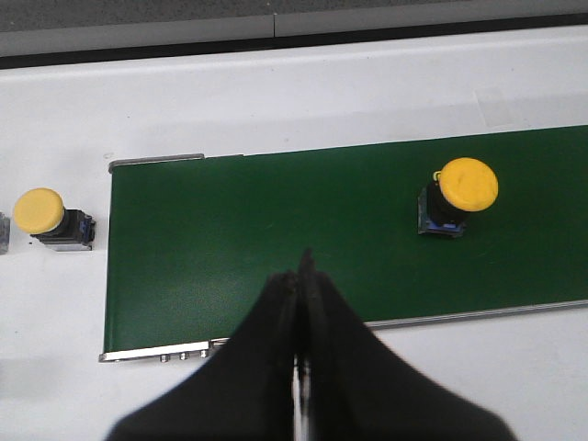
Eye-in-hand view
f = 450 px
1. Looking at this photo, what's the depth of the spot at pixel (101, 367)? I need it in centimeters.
38.2 cm
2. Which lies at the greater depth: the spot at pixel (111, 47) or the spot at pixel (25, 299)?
the spot at pixel (111, 47)
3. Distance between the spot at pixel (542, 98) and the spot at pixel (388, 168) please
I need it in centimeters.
23.5 cm
